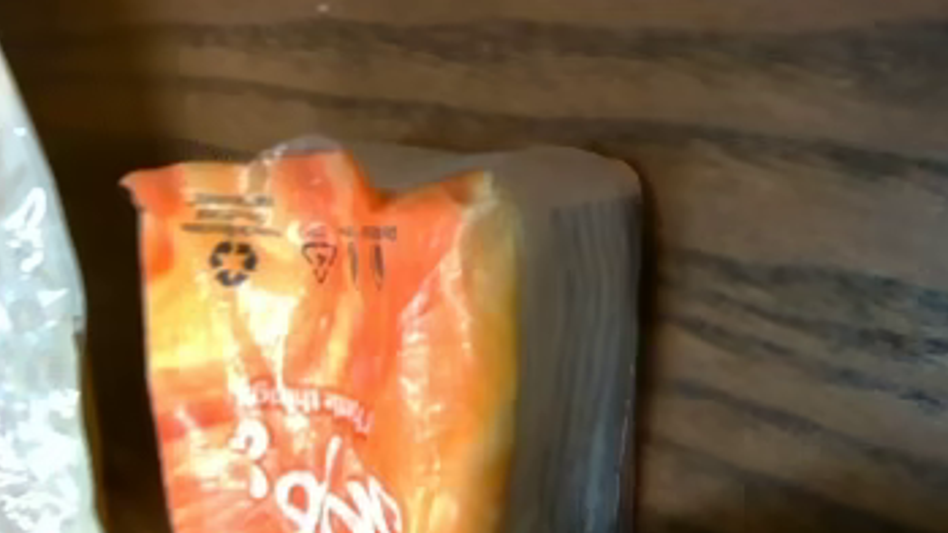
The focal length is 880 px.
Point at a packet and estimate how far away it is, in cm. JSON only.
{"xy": [392, 316], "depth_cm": 7.6}
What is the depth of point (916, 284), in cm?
7.5
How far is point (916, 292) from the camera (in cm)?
7.5
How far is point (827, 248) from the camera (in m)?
0.079
